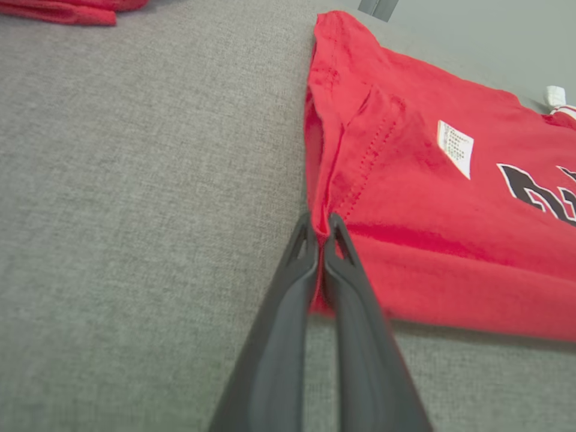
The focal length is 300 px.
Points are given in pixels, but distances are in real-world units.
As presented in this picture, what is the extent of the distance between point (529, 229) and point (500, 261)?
26mm

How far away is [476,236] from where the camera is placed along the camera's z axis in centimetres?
12.8

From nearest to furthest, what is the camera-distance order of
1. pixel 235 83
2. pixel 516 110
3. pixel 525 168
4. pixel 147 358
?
pixel 147 358 < pixel 235 83 < pixel 525 168 < pixel 516 110

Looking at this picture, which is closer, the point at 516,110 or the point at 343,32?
the point at 343,32

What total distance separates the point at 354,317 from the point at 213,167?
0.094 m

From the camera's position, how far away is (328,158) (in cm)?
12.3

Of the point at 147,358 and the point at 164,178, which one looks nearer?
the point at 147,358

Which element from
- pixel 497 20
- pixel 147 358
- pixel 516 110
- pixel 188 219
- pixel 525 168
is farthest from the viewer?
pixel 497 20

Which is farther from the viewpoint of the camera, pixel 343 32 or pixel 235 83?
pixel 343 32

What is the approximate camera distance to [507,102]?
238 mm

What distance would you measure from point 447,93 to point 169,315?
23.6 centimetres

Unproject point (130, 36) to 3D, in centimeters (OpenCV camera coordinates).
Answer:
(-8.8, -10.1, 16.4)

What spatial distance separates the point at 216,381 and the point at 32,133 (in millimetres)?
120

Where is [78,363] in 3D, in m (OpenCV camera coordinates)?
(-0.063, 0.045, 0.092)

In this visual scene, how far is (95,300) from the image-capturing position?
101 millimetres

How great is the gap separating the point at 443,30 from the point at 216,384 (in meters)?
0.790

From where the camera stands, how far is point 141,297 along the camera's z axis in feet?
0.342

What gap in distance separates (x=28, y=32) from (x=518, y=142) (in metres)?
0.320

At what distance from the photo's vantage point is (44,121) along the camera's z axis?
0.125 meters

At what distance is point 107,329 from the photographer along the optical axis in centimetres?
9.8

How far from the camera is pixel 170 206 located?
0.120m

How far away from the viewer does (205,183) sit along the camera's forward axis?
0.129m

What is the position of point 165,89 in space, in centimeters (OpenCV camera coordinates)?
(-6.2, -6.4, 15.0)
